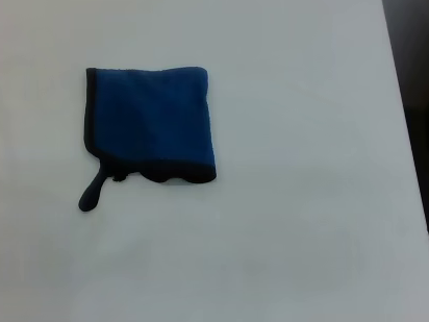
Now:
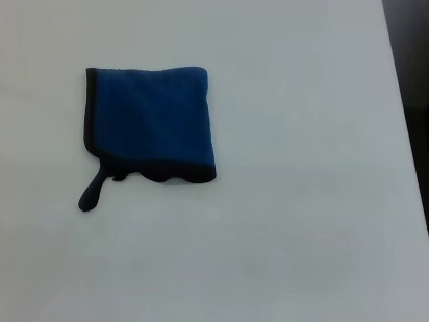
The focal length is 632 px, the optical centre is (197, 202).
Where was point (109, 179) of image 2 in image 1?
[109, 179]
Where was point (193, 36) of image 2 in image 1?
[193, 37]
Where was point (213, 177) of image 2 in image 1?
[214, 177]
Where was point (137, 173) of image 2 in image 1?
[138, 173]
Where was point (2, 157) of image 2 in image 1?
[2, 157]
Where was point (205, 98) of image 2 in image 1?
[205, 98]
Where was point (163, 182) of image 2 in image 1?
[164, 183]
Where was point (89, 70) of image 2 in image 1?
[89, 70]
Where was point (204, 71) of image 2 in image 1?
[204, 71]
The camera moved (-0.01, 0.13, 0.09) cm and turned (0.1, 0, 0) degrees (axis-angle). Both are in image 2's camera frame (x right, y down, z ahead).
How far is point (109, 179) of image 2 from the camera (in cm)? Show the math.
Match in image 1: (109, 179)
Lens distortion: small
Corrected for the turn = (109, 179) rotated by (-0.1, 0, 0) degrees = (109, 180)
Disparity in y = 180 - 179 = 1 px, too small to triangulate
Depth ~ 54.2 cm
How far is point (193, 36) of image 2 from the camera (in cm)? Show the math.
Match in image 1: (193, 37)
Lens distortion: small
Corrected for the turn = (193, 37) rotated by (-0.1, 0, 0) degrees = (193, 38)
Disparity in y = 38 - 36 = 2 px, too small to triangulate
Depth ~ 62.3 cm
